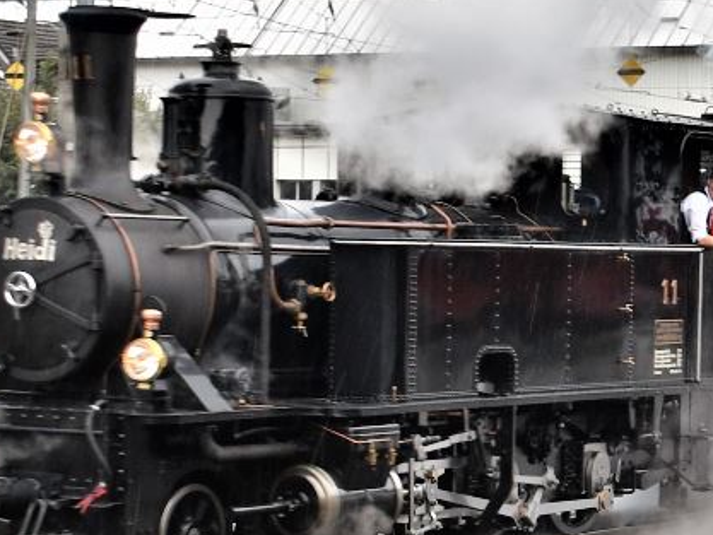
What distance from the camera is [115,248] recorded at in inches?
442

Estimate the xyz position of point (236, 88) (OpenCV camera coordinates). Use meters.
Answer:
(-0.76, -1.14, 12.12)

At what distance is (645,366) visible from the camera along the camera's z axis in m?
13.4

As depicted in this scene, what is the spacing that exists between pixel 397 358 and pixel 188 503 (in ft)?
5.03

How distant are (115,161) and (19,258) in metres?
0.82

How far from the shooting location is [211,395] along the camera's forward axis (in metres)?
11.1

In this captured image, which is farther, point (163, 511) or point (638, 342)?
point (638, 342)

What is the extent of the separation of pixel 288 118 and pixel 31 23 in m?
8.73

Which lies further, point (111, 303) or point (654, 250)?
point (654, 250)

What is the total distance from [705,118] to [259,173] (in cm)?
371

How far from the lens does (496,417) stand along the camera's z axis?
1255cm

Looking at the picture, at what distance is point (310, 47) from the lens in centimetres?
2175

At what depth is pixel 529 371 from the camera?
12510 mm

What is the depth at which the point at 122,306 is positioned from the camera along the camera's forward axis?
11.2 meters

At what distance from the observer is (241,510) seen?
11681 millimetres

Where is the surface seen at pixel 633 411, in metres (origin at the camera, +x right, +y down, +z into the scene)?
(1.98, 1.03, 13.56)

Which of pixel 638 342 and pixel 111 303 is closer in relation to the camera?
pixel 111 303

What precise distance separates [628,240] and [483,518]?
222 cm

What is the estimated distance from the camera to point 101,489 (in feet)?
36.2

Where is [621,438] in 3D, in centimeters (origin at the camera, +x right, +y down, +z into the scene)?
(191, 123, 1361)

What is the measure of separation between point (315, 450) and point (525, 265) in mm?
1836
